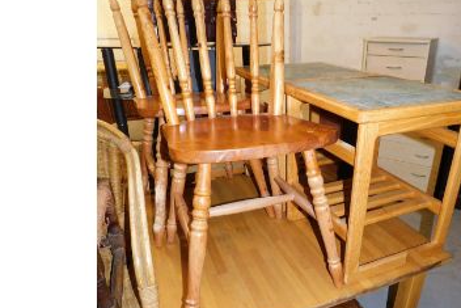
1. Work out how far the chair seat at [244, 138] is from the camera's viewpoint. I need it in inches. Just the number.
39.2
2. Along the viewing direction, how far away is the chair leg at [197, 243]? I need it in inches. Just the number.
37.9
3. How long does the chair seat at [244, 138] measure from end to end? I need it in inches. Just the number.
16.7
4. Q: distance between the chair seat at [244, 138] and the chair leg at [197, 243]? I need it in inches. Just the number.
11.0
